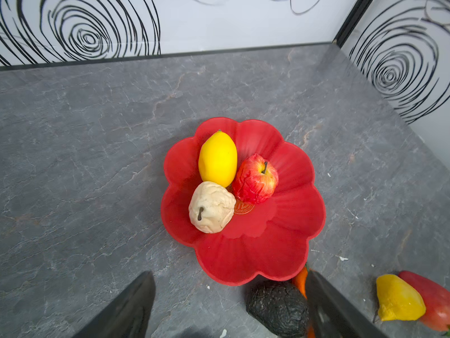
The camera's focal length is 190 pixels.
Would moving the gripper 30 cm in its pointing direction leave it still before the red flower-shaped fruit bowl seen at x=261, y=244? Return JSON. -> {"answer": false}
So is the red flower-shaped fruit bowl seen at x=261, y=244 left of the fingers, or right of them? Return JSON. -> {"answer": "right"}
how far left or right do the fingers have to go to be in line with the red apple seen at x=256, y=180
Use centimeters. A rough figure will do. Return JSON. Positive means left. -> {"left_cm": -4}
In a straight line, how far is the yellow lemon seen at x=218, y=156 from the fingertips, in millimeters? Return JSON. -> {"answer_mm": 202}
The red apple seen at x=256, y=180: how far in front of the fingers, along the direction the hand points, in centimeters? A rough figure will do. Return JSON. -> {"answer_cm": 18}
